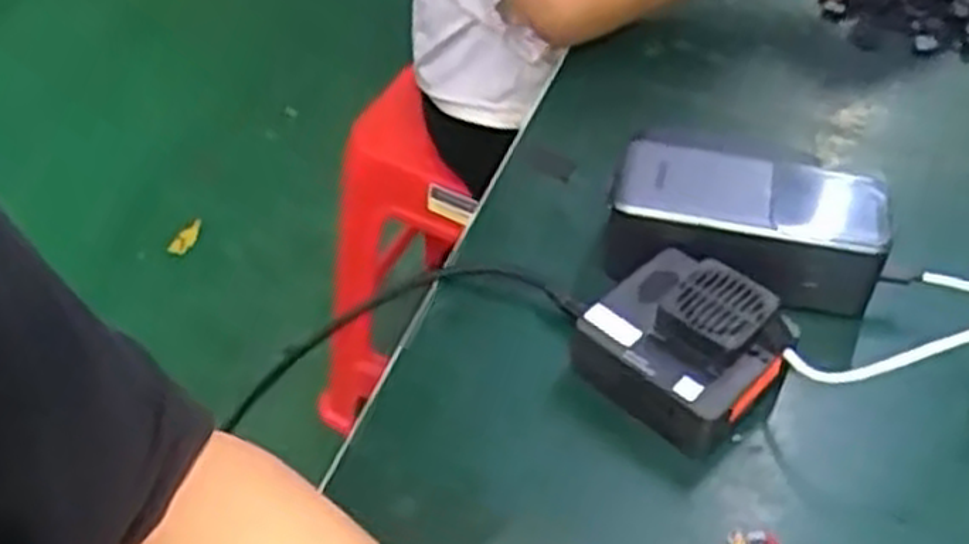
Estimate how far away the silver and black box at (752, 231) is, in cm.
51.3
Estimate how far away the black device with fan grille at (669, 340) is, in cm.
47.2
